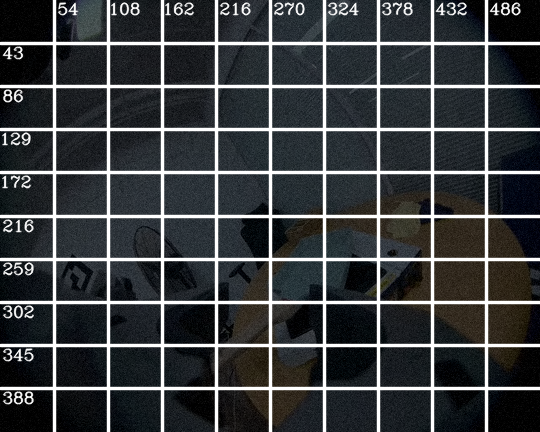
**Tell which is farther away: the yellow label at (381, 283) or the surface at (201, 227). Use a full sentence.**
Comparing the yellow label at (381, 283) with the surface at (201, 227), the object at greater depth is the surface at (201, 227).

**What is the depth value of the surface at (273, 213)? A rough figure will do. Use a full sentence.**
The distance from the camera to the surface at (273, 213) is 1.32 m.

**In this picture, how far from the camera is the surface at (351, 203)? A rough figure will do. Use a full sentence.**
The estimated depth of the surface at (351, 203) from the camera is 0.76 m.

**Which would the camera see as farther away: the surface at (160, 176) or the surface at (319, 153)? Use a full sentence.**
Of the surface at (160, 176) and the surface at (319, 153), the one farther from the camera is the surface at (160, 176).

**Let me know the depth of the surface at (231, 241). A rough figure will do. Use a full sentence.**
In this image, the depth of the surface at (231, 241) is roughly 1.32 m.

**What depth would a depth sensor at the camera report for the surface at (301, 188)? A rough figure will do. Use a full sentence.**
From where the picture was taken, the surface at (301, 188) is about 1.00 m away.

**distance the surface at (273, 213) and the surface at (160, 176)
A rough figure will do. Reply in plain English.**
Straight-line distance, the surface at (273, 213) to the surface at (160, 176): 1.26 m.

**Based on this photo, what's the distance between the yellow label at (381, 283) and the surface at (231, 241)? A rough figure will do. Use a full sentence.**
The surface at (231, 241) lies at a distance from the yellow label at (381, 283) of about 1.32 m.

